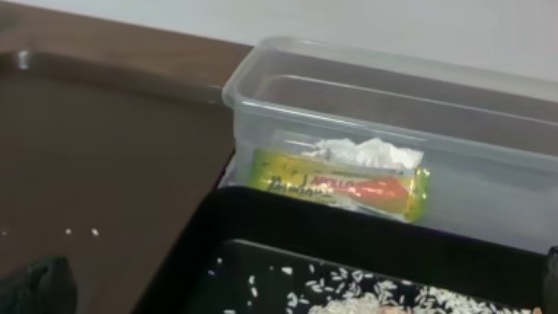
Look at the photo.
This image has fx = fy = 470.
> Looking from the camera, how much further away is the spot at x=126, y=2 than the spot at x=360, y=268 (metres)? Digits only.
0.318
> Am I right that the spot at x=482, y=256 is closer to the camera than the spot at x=286, y=164, or not?
Yes.
> Estimate how far from the lens the spot at x=182, y=202 is. In metres, please. Digits only.
0.362
> The spot at x=67, y=146 closer than the spot at x=442, y=19?
Yes.
> Distance of the spot at x=182, y=202 relative to the spot at x=286, y=164 (metres)? Digits only.
0.083
